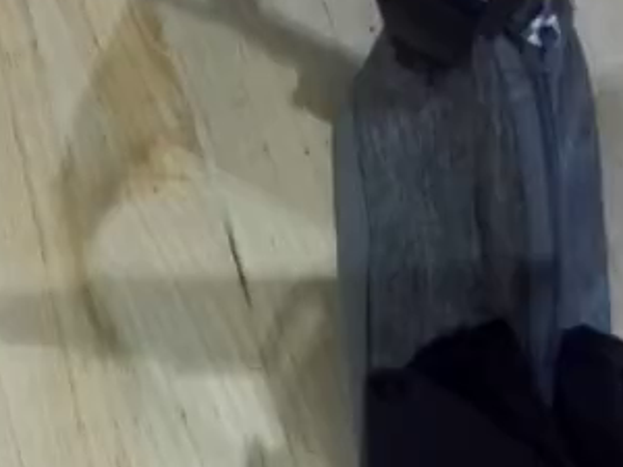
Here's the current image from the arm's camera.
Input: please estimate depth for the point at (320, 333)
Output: 27.3 centimeters.
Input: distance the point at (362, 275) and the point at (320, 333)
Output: 3.6 centimeters.
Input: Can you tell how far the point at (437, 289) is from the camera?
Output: 21.6 centimeters.
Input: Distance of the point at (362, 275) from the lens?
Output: 24.8 centimeters.
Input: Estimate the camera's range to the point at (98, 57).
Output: 29.0 centimeters.
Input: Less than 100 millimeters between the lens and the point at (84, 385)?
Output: No.
